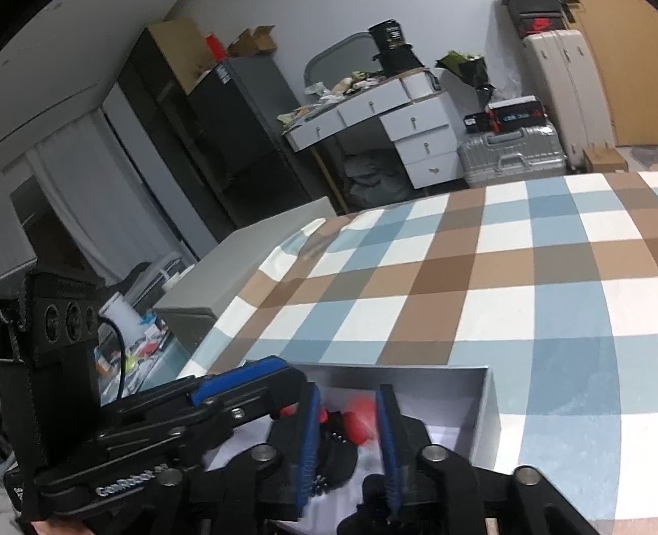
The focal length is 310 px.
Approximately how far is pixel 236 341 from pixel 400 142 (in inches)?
58.06

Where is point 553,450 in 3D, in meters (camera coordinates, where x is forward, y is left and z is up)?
(0.114, -0.123, -0.095)

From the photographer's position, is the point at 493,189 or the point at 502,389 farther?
the point at 493,189

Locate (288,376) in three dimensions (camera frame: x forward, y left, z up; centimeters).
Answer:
(14.7, 2.0, -5.3)

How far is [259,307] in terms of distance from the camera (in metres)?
0.47

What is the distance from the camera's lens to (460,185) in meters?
1.55

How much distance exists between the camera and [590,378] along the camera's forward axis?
5.24 inches

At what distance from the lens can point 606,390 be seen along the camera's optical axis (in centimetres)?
11.9

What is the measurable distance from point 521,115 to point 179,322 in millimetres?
1388

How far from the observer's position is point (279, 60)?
6.432 feet

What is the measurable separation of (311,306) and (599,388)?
1.070 ft

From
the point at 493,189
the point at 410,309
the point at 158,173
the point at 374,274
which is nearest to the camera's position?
the point at 410,309

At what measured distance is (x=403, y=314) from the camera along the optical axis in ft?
0.94

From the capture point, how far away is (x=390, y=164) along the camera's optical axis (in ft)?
6.07

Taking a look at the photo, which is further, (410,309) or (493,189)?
(493,189)

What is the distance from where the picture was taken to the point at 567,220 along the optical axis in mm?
271

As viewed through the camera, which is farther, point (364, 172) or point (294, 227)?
point (364, 172)

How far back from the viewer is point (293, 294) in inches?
17.63

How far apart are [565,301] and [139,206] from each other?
3563 mm

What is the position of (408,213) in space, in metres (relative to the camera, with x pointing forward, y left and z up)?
(0.492, -0.129, 0.090)

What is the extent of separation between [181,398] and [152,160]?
10.242 feet

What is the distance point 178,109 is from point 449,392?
2.74 metres

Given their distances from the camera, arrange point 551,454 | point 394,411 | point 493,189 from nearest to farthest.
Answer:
point 394,411 < point 551,454 < point 493,189
